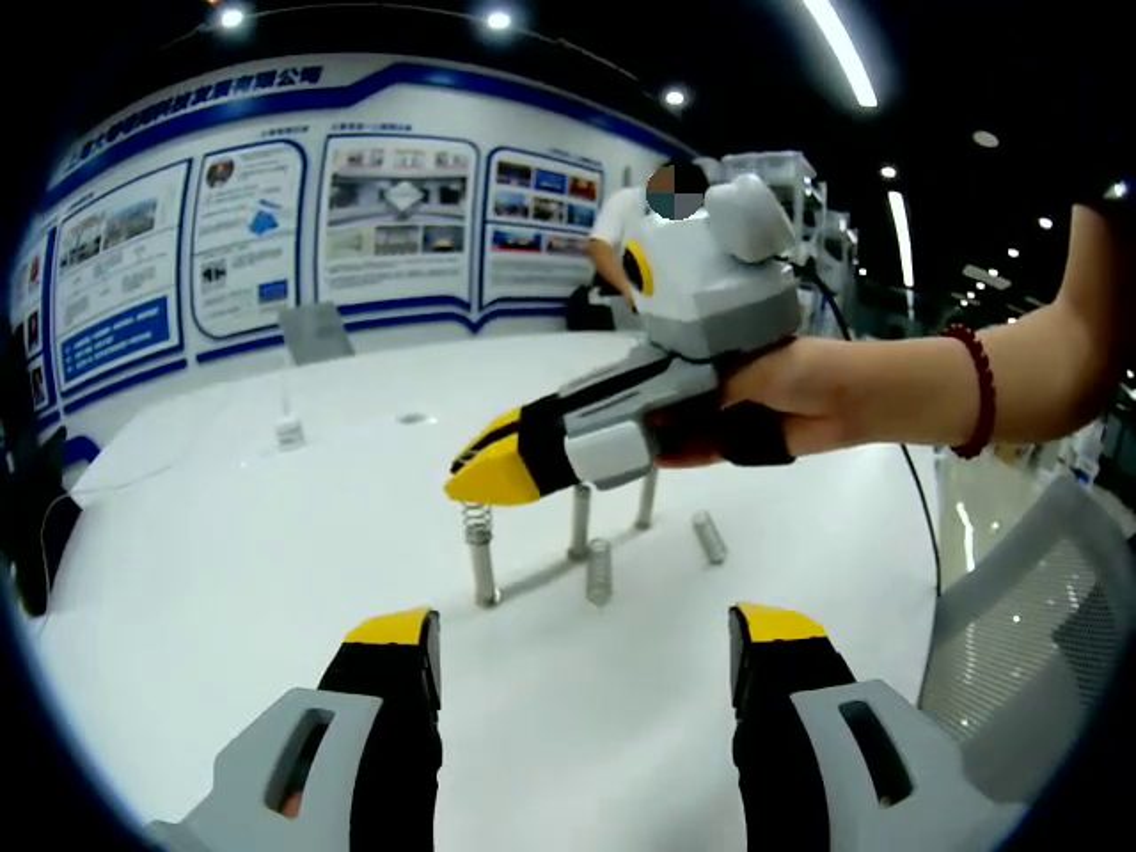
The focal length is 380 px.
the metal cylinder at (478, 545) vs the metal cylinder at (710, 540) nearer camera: metal cylinder at (478, 545)
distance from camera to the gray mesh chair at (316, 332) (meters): 1.151
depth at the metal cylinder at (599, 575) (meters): 0.233
